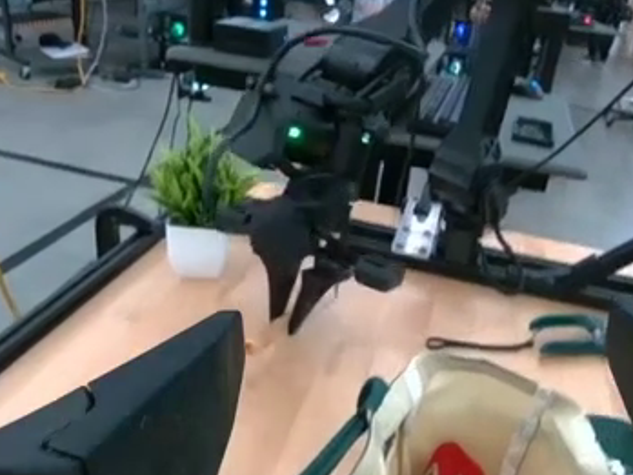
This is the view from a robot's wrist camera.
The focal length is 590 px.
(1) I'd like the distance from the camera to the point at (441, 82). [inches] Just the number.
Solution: 46.9
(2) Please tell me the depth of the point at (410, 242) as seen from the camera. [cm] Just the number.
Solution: 76.1
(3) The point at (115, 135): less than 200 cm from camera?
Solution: Nope
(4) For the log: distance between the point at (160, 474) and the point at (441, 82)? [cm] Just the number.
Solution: 119.9
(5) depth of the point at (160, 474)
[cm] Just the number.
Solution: 7.8
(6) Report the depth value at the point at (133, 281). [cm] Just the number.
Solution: 66.8
